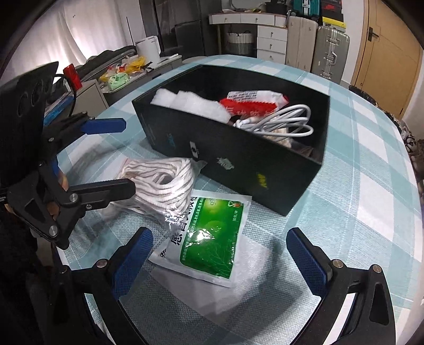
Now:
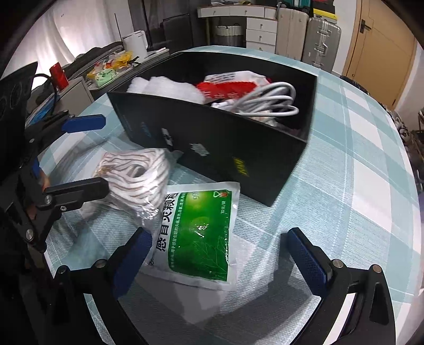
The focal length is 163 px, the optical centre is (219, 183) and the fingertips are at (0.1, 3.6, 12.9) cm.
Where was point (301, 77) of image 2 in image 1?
[316, 97]
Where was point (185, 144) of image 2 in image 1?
[211, 157]
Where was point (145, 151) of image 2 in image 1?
[171, 160]
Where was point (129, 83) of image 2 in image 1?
[153, 94]
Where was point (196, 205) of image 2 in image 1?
[212, 210]
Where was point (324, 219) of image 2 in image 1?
[331, 228]
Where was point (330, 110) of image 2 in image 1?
[340, 124]
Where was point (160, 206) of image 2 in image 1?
[185, 211]
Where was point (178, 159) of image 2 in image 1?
[202, 169]
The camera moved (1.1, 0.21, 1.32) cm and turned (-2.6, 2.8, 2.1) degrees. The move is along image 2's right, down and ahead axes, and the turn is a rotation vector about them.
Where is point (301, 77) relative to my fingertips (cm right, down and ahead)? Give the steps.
Same point in image 1: (316, 97)
Lens distortion: too large to triangulate
Depth ≈ 12.4 cm
Right of the camera ≈ 8.3 cm
Down from the camera ≈ -10.8 cm
Offset = (right, down, depth) − fingertips = (8.3, -10.8, 12.4) − (0.1, 3.6, 12.9) = (8.2, -14.4, -0.5) cm
Would the fingertips close on that exact spot? no
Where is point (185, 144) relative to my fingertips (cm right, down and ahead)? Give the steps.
Same point in image 1: (211, 157)
Lens distortion: small
Corrected for the turn = (211, 157) rotated by (2.6, -2.8, -2.1) degrees = (202, 150)
Parallax in x = 202 − 185 = 17 px
Pixels from centre = 202 − 219 = -17 px
Depth = (focal length × move right − pixels from centre × move ahead) / parallax = (163 × 1.1 − (-17) × 1.32) / 17 = (179.3 − (-22.44)) / 17 = 201.74 / 17 = 11.9 cm
Right of the camera ≈ -2.6 cm
Down from the camera ≈ -3.0 cm
Offset = (right, down, depth) − fingertips = (-2.6, -3.0, 11.9) − (0.1, 3.6, 12.9) = (-2.7, -6.6, -1.0) cm
Would the fingertips close on that exact spot? no
